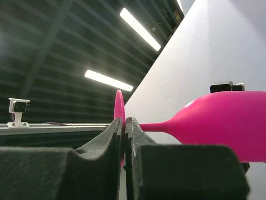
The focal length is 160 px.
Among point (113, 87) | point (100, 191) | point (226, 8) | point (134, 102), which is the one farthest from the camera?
point (113, 87)

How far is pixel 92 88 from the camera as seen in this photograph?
246.6cm

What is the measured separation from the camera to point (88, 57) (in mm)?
2106

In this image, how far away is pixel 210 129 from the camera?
0.156 metres

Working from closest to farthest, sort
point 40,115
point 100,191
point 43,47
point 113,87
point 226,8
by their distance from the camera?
point 100,191, point 226,8, point 43,47, point 40,115, point 113,87

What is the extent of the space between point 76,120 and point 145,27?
179.8 centimetres

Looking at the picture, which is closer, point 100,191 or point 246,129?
point 100,191

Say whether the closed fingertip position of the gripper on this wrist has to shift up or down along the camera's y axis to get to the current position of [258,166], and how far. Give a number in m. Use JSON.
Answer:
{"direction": "down", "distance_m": 0.262}

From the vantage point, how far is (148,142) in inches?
3.40

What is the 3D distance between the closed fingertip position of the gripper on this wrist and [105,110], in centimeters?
288.6

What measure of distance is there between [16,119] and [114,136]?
0.644m

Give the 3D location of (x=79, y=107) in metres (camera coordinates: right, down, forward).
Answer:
(-0.821, 0.082, 2.514)

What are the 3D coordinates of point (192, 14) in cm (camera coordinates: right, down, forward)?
(33.5, -49.5, 92.2)

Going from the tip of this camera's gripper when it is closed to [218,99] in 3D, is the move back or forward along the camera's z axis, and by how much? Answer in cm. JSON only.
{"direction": "forward", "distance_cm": 1.9}

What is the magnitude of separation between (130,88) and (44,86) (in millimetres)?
1529

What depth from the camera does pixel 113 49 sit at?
7.540ft

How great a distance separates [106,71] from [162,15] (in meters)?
1.273

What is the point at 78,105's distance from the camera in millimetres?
2463

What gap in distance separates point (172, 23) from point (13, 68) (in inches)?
97.84

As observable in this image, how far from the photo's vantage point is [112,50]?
229.6cm

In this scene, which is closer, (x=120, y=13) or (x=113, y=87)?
(x=120, y=13)

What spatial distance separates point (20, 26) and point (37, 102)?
2.918 ft

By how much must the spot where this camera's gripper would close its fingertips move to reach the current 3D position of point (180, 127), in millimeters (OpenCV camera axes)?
(56, 10, 18)

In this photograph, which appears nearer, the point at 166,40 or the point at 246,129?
the point at 246,129

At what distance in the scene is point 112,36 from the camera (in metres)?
2.170

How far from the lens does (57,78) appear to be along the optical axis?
196.5cm

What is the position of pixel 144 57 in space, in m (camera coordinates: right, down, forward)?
(0.187, -0.767, 2.868)
